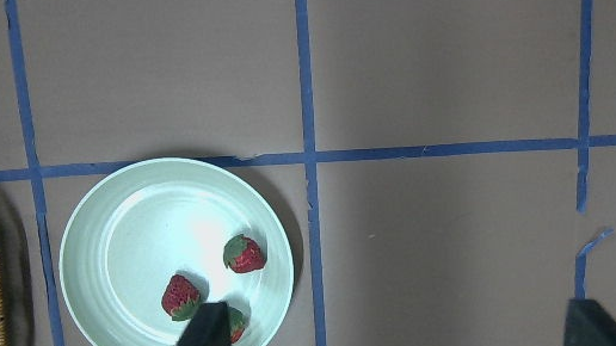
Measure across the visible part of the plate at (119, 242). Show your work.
Physical size ~ 19.7 cm
Opposite edges: (59, 266), (292, 261)
Size in pixels = sqrt((292 - 59)**2 + (266 - 261)**2) = 233 px
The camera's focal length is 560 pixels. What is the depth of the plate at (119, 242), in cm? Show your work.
Distance = focal length * physical size / size in pixels = 560 * 19.7 / 233 = 47.3 cm
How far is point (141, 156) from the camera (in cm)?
48.1
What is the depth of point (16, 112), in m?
0.472
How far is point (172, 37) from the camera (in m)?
0.464
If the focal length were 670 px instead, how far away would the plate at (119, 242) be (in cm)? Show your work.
Distance = focal length * physical size / size in pixels = 670 * 19.7 / 233 = 56.6 cm
